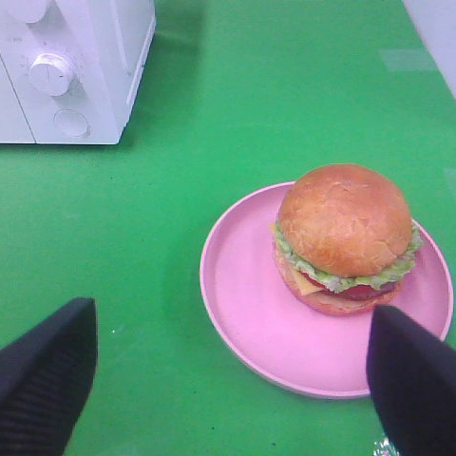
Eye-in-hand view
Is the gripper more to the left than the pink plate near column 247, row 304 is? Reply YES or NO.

YES

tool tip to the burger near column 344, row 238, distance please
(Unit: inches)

8.4

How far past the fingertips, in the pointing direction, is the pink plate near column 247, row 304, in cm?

23.4

